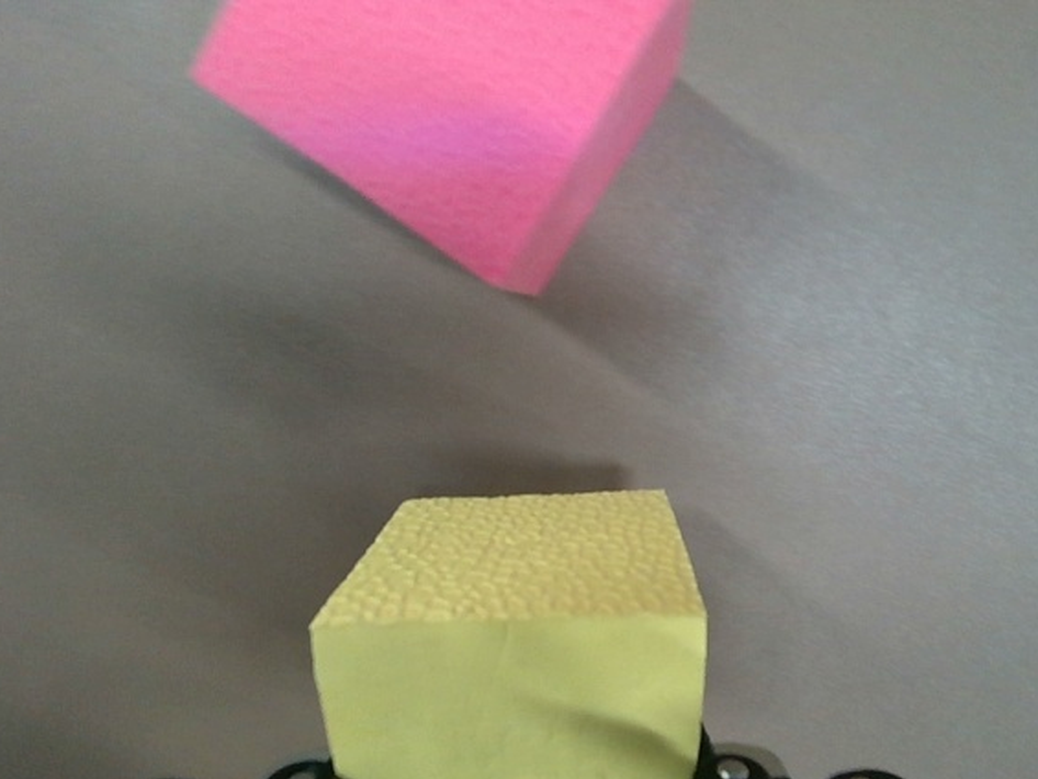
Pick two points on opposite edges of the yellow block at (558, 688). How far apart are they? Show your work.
Physical size: about 5.7 cm
Edges: (323, 698), (703, 683)
Size in the image = sqrt((703 - 323)^2 + (698 - 683)^2) = 380 px
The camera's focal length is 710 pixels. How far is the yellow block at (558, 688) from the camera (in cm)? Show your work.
Distance = focal length * physical size / size in the image = 710 * 5.7 / 380 = 10.7 cm
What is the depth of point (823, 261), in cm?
16.6
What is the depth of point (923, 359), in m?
0.168
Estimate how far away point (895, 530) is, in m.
0.176
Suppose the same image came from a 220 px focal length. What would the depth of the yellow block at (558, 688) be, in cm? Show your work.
Distance = focal length * physical size / size in the image = 220 * 5.7 / 380 = 3.3 cm
